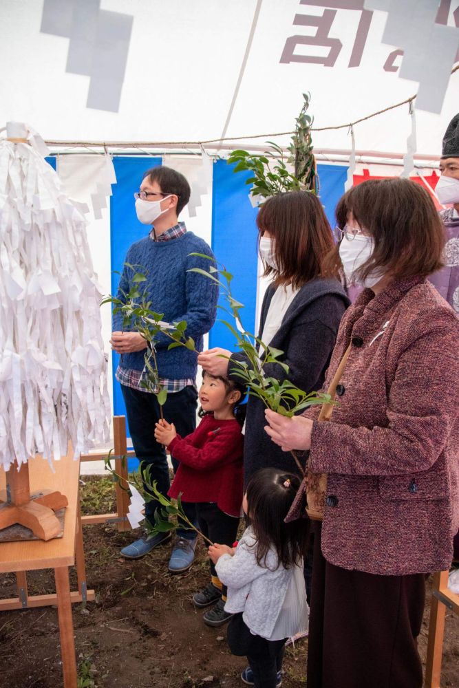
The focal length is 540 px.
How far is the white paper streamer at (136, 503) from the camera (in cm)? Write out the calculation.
Edge pixels: (136, 489), (133, 529)
Real size ≈ 20.1 cm
Size in pixels = √((136 − 133)² + (529 − 489)²) = 40 px
Distance from the camera = focal length × real size / size in pixels = 540 × 20.1 / 40 = 271.4 cm
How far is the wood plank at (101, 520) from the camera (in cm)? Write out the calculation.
Edge pixels: (81, 519), (127, 520)
Real size ≈ 26.2 cm
Size in pixels = √((127 − 81)² + (520 − 519)²) = 46 px
Distance from the camera = focal length × real size / size in pixels = 540 × 26.2 / 46 = 307.6 cm
